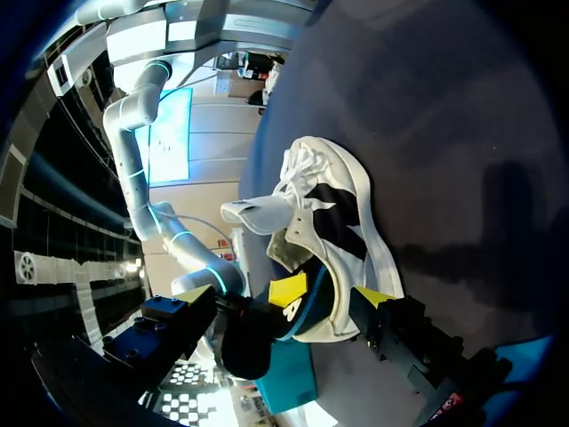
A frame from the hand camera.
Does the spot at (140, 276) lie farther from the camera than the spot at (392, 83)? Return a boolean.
True
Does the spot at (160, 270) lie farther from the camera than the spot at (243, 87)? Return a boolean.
False
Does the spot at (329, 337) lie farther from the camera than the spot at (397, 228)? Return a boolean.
False
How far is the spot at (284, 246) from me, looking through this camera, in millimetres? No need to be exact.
About 217 millimetres.
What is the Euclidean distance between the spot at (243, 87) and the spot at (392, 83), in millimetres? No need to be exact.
About 3120 millimetres.
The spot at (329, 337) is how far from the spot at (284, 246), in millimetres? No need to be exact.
About 114 millimetres.
